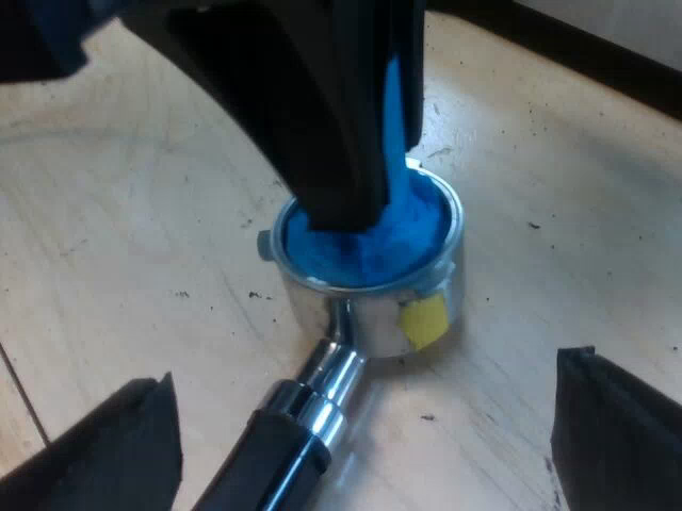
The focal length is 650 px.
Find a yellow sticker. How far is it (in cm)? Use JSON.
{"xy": [423, 319], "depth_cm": 18.9}
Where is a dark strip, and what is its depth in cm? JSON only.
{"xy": [597, 64], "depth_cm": 28.7}
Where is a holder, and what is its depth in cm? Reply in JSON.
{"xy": [373, 309], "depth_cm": 18.2}
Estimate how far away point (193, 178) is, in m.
0.28
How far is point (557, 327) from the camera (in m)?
0.21
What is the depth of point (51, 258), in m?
0.26
